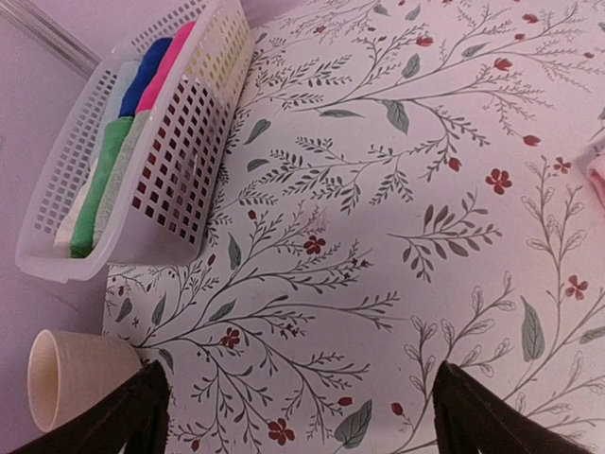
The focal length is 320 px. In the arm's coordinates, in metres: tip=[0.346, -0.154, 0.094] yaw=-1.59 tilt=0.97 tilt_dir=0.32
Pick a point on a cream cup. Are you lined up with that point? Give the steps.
Cream cup: at (66, 374)
Spot straight below the gripper: (371, 375)
Offset right in the picture ~ -0.204 m
Offset up in the picture ~ -0.019 m
Picture right, in the arm's axes = (cos(yaw), sin(yaw)) = (cos(-1.59), sin(-1.59)) = (-0.019, -1.000)
Picture up, in the arm's axes = (-sin(yaw), cos(yaw)) = (1.000, -0.019)
Move = offset right * picture right + offset up * picture up = -0.204 * (-0.019, -1.000) + (-0.019) * (1.000, -0.019) = (-0.015, 0.204) m
Goal = tip + move = (0.346, -0.154) + (-0.015, 0.204) = (0.331, 0.050) m
Distance to move = sqrt((-0.015)**2 + 0.204**2) = 0.205 m
Lined up (within 0.02 m)? 0.205 >= 0.02, so no
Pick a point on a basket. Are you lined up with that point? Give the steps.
Basket: at (190, 170)
Spot straight below the gripper: (371, 375)
Offset right in the picture ~ -0.116 m
Offset up in the picture ~ 0.144 m
Picture right, in the arm's axes = (cos(yaw), sin(yaw)) = (cos(-1.59), sin(-1.59)) = (-0.019, -1.000)
Picture up, in the arm's axes = (-sin(yaw), cos(yaw)) = (1.000, -0.019)
Move = offset right * picture right + offset up * picture up = -0.116 * (-0.019, -1.000) + 0.144 * (1.000, -0.019) = (0.146, 0.113) m
Goal = tip + move = (0.346, -0.154) + (0.146, 0.113) = (0.492, -0.041) m
Distance to move = sqrt(0.146**2 + 0.113**2) = 0.185 m
Lined up (within 0.02 m)? 0.185 >= 0.02, so no
